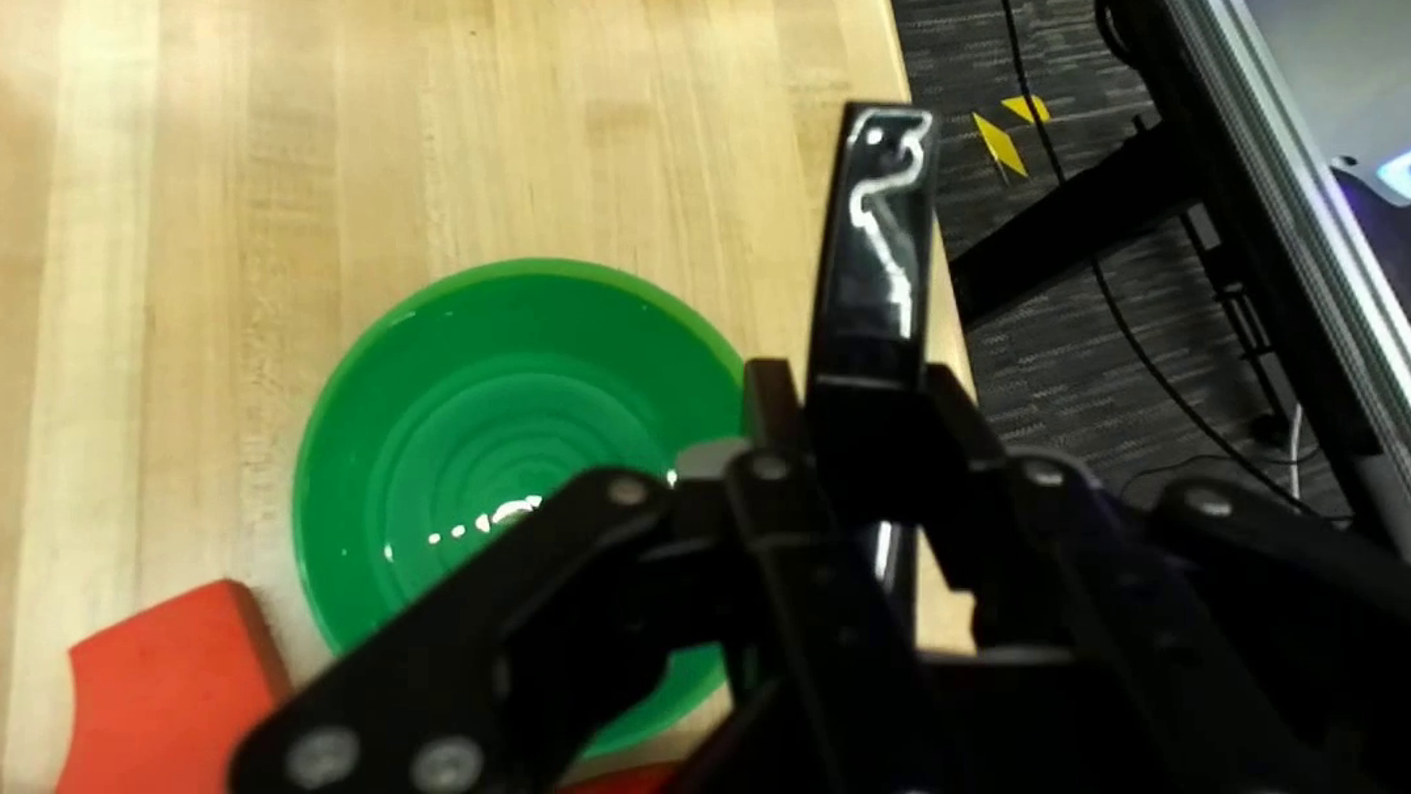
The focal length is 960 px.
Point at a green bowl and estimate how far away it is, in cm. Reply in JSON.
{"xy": [523, 361], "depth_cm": 28.0}
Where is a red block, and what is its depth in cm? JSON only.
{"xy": [171, 690], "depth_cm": 21.6}
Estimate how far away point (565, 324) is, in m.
0.27
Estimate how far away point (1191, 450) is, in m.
1.56
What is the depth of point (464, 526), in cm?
27.0
